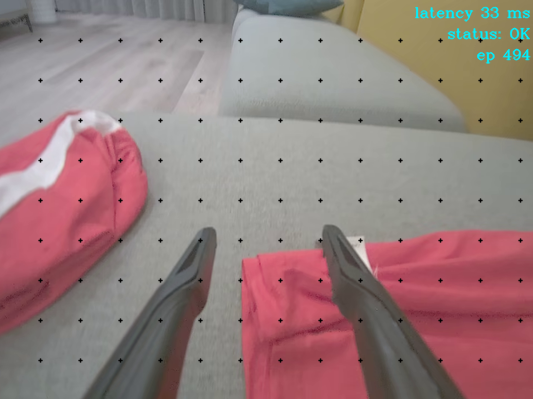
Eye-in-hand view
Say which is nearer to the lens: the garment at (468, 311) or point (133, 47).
the garment at (468, 311)

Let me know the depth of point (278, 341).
about 141 mm

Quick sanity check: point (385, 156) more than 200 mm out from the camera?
yes

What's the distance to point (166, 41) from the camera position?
about 2277 mm

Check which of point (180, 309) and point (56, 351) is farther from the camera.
point (56, 351)

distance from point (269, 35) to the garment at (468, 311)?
about 985 mm

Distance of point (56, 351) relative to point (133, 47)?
about 2456 mm

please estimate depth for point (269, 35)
about 922 mm

